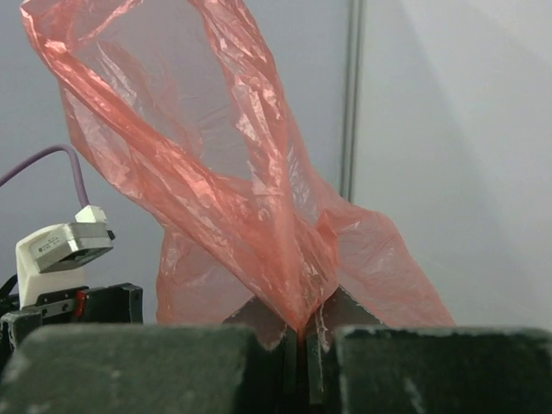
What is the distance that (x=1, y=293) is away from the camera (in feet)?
1.121

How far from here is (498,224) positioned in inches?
26.56

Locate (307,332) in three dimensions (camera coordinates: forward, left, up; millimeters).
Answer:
(72, -6, -23)

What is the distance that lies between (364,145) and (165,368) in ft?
3.143

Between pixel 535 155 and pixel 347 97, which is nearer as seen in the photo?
pixel 535 155

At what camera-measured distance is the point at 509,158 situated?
0.640m

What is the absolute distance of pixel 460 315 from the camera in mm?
774

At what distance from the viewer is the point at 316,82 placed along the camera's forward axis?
2.990ft

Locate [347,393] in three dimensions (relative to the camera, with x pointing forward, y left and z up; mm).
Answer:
(32, -6, -15)

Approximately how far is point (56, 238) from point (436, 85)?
70.2 centimetres

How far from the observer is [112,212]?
77.0 cm

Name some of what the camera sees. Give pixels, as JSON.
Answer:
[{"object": "bag", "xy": [224, 191]}]

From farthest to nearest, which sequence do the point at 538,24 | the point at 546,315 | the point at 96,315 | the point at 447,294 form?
the point at 447,294 > the point at 546,315 > the point at 538,24 > the point at 96,315

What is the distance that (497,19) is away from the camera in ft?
2.041

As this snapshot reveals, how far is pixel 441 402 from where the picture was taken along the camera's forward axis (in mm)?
28

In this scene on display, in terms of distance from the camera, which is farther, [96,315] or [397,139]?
[397,139]

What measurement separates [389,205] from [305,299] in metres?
0.854

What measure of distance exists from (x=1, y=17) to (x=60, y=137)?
0.165m
